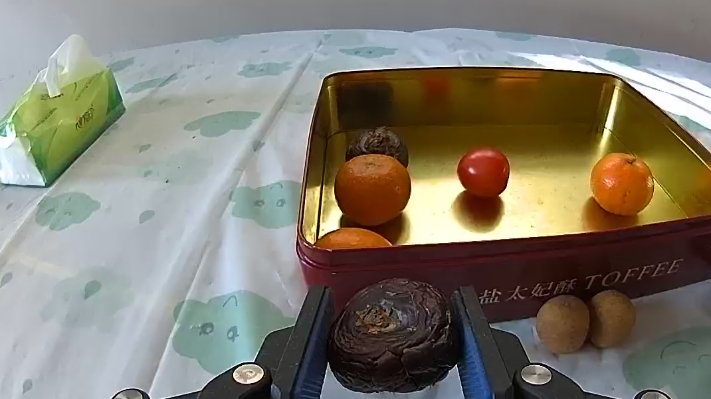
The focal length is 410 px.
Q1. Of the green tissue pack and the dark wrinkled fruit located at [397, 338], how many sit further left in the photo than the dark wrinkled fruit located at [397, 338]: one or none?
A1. one

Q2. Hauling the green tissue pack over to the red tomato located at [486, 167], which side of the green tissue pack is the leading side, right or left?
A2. right

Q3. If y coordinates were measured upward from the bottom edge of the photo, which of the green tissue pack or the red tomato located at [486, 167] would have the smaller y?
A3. the red tomato

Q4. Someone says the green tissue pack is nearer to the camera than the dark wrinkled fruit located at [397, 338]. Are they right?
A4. no

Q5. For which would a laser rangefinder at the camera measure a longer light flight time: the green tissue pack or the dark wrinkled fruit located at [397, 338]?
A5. the green tissue pack

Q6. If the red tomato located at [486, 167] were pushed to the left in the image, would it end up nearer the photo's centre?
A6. yes

